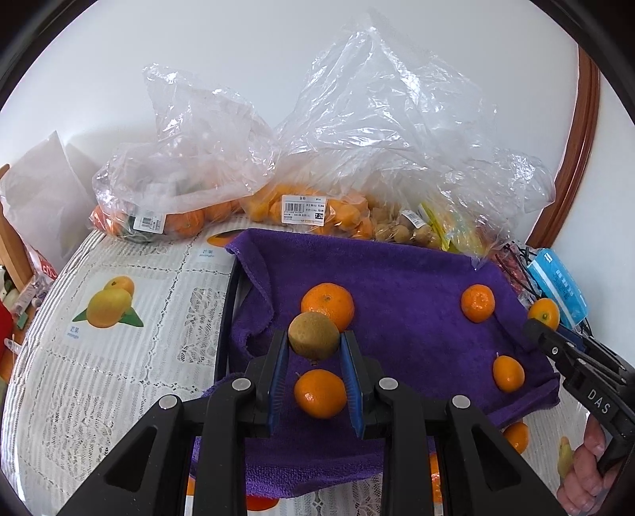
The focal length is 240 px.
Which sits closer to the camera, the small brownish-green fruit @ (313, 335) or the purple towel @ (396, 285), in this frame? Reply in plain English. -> Between the small brownish-green fruit @ (313, 335) and the purple towel @ (396, 285), the lens is nearest to the small brownish-green fruit.
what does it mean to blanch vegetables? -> boil briefly, then cool in ice water
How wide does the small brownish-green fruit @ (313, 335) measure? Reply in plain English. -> The width of the small brownish-green fruit @ (313, 335) is 2.6 centimeters.
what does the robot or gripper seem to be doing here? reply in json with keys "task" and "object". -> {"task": "picking up or placing fruit", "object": "round brown fruit"}
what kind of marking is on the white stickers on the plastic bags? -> printed black barcodes
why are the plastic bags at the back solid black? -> they aren't, they're clear
